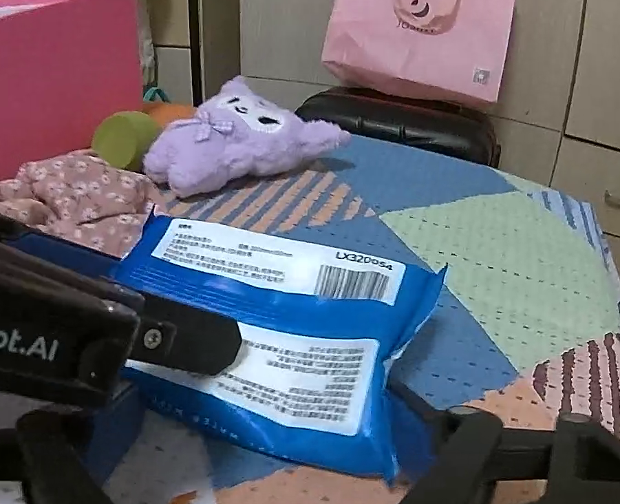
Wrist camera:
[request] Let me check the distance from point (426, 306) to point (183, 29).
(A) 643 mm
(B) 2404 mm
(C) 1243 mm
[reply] (C)
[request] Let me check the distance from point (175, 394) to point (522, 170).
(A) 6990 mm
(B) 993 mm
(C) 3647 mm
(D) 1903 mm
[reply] (B)
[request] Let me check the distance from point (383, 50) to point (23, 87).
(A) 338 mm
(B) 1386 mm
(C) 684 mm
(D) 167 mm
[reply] (C)
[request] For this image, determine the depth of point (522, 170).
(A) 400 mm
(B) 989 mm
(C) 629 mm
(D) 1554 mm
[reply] (B)
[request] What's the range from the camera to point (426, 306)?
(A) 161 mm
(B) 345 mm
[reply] (A)
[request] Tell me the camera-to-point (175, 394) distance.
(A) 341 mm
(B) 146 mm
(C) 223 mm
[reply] (B)
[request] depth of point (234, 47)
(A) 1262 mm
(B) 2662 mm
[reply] (A)
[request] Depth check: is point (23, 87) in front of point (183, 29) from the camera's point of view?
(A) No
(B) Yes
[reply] (B)
